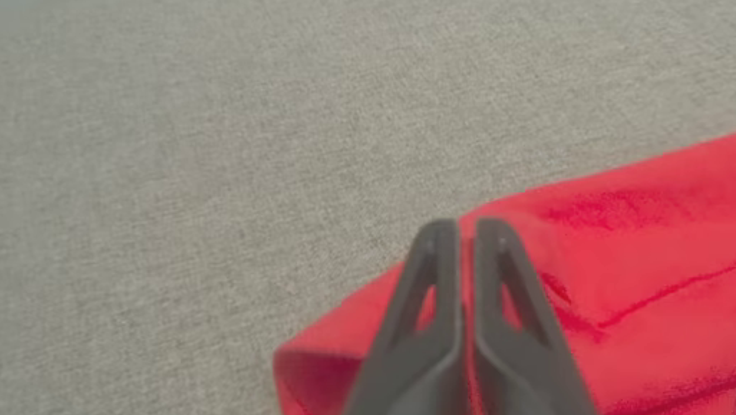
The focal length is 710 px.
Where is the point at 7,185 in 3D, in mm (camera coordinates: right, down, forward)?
(-100, -6, 216)

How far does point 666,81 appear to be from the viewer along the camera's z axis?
0.735 feet

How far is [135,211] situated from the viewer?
20.5 centimetres

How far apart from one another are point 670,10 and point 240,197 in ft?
0.562

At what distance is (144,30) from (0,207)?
0.091m

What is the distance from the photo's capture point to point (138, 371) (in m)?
0.172

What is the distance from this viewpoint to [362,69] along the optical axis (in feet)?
0.793

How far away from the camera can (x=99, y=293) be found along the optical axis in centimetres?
18.8

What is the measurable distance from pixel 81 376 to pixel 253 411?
41mm

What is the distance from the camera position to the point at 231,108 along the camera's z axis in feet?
0.763

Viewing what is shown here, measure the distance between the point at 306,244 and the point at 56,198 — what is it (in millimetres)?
73

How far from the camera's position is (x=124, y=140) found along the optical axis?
0.226 meters

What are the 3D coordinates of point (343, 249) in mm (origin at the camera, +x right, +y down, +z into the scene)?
(-6, 11, 190)

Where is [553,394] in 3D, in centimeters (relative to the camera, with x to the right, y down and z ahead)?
(1.9, 1.9, 7.2)

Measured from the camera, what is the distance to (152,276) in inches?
7.44

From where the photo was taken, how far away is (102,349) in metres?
0.177

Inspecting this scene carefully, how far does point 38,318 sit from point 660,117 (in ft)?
0.587
